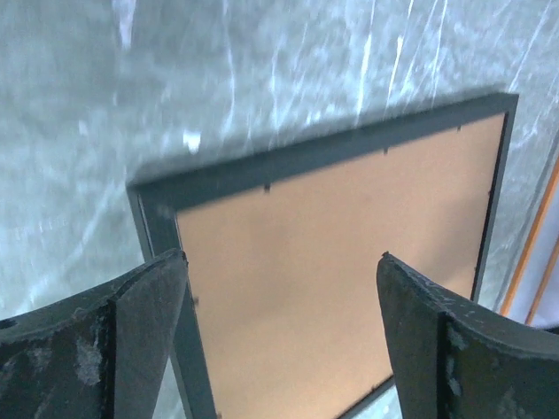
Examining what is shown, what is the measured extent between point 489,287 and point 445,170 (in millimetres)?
352

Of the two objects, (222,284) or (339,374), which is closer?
(222,284)

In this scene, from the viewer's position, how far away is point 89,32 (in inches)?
7.84

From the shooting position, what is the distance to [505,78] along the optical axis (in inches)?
17.84

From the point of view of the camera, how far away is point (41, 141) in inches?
7.96

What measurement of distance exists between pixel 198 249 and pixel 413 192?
229mm

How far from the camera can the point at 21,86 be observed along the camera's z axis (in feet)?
0.625

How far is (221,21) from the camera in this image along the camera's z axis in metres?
0.236

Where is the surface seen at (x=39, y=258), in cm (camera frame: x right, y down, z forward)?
(-13.5, 2.8, 22.0)

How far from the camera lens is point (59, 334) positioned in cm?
7.2

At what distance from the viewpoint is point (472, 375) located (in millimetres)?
67

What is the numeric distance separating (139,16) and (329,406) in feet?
1.324

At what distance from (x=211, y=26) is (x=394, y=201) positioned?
22.7 cm

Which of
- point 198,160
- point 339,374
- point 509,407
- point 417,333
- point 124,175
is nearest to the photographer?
point 509,407

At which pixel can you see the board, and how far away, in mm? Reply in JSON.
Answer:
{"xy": [321, 265], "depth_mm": 332}

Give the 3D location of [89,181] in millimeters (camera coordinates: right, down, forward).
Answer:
(-108, -16, 222)

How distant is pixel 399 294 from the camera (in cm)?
11.5

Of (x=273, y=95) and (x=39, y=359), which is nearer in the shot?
(x=39, y=359)
